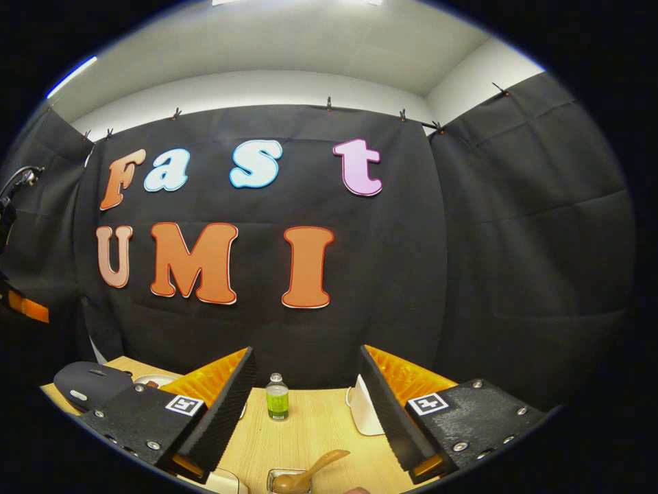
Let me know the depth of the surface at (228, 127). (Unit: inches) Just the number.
28
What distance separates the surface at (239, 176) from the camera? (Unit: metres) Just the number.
0.70
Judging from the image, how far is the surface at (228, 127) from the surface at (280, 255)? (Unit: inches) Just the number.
25
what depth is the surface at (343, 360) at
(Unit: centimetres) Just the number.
69
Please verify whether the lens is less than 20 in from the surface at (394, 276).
No
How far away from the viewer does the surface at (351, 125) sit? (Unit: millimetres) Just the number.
808
